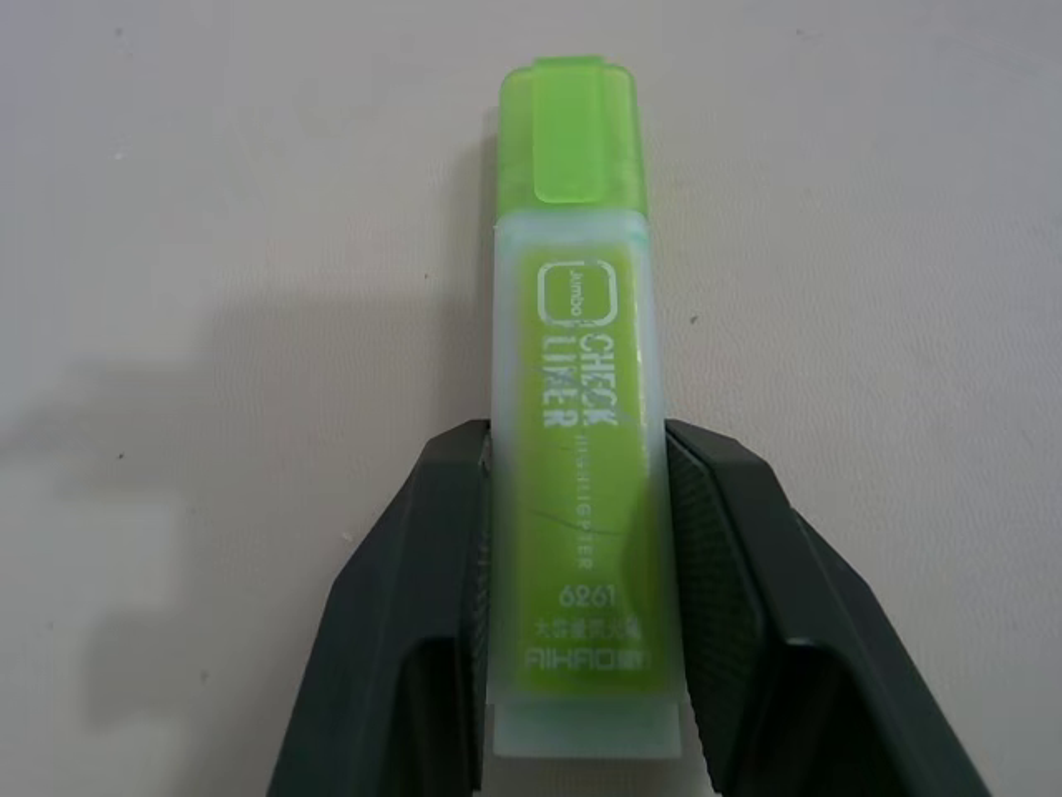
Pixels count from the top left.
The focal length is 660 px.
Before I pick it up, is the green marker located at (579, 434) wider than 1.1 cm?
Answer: Yep.
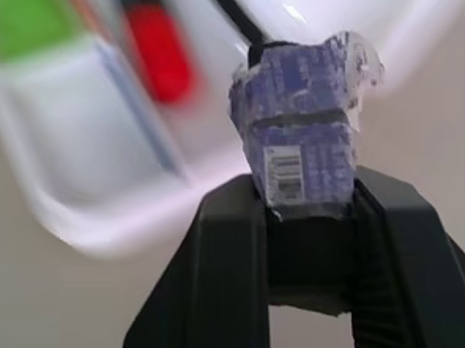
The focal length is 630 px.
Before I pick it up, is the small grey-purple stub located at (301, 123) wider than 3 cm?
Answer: Nope.
